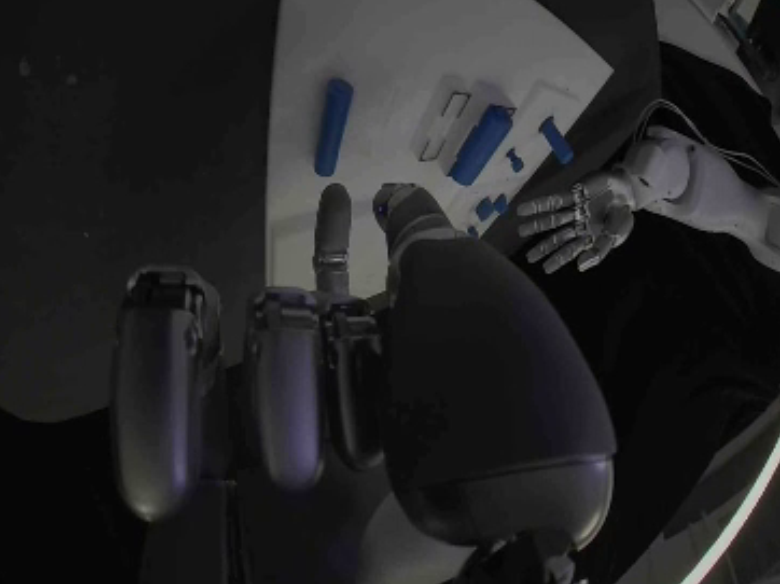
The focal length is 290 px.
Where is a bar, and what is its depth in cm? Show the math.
Location: (335, 121)
Edges: (322, 176), (342, 81)
Size in pixels = √((342 - 322)² + (176 - 81)²) = 97 px
Actual size ≈ 4.8 cm
Distance from the camera = focal length × actual size / size in pixels = 290 × 4.8 / 97 = 14.4 cm
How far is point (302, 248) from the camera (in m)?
0.237
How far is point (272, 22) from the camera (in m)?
0.104
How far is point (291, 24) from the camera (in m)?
0.106
